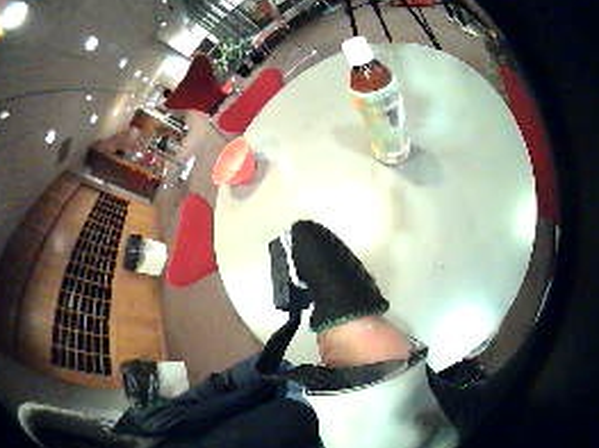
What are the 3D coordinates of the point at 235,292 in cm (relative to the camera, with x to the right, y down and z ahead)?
(-15.6, 17.9, 41.6)

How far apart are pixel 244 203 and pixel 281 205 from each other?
13.9 cm

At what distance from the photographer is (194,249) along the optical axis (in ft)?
2.572

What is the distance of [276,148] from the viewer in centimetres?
50.9

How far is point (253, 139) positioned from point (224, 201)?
25.2 centimetres

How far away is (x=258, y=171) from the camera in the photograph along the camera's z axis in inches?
20.43

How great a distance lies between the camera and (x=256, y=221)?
1.520 ft

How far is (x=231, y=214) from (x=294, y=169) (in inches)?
9.74

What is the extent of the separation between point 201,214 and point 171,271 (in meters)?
0.338

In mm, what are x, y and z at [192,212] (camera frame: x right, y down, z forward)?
(-547, -56, 799)

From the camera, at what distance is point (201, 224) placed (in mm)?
836

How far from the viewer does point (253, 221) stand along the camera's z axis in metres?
0.468

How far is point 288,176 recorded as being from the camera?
0.453 meters

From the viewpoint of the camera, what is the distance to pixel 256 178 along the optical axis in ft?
1.693

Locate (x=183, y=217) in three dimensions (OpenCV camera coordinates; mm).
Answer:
(-573, -29, 753)

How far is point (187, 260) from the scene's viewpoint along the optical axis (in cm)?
74.4
